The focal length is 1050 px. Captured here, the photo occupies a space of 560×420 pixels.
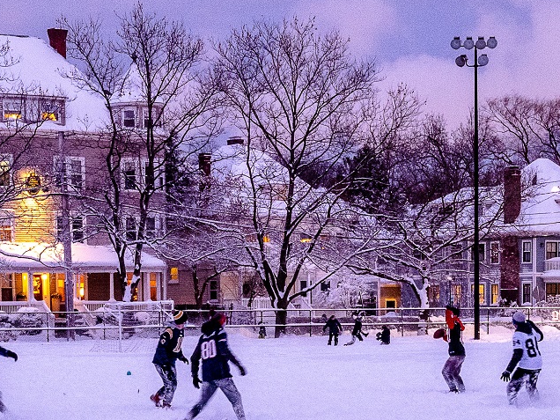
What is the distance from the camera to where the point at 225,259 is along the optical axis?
44.8m

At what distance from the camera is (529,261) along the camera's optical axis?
62.1 m

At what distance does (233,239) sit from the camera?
4195 cm

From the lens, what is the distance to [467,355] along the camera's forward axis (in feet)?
91.8

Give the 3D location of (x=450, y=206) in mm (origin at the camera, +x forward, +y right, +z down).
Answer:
(46923, 7534, -152)

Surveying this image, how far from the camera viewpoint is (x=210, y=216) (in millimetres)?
42696

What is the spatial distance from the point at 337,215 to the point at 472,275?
14154mm

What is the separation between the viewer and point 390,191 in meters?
54.8

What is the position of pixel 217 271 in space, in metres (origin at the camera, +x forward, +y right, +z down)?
(48.72, -2.88, 2.87)

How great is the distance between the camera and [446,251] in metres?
47.5

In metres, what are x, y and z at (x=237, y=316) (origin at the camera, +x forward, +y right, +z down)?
(41.62, -1.69, 4.23)

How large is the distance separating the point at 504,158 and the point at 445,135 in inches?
425

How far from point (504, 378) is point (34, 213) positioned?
3338 centimetres

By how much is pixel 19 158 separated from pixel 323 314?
1482 centimetres

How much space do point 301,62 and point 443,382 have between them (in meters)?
22.4

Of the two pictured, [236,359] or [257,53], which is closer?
[236,359]

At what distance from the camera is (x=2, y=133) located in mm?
46620

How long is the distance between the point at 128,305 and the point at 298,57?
11556 mm

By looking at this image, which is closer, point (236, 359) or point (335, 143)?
point (236, 359)

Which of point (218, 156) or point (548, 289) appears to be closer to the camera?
point (218, 156)

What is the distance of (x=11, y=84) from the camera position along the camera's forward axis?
160 feet

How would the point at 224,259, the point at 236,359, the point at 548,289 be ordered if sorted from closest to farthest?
the point at 236,359
the point at 224,259
the point at 548,289

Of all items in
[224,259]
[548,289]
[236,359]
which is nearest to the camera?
[236,359]
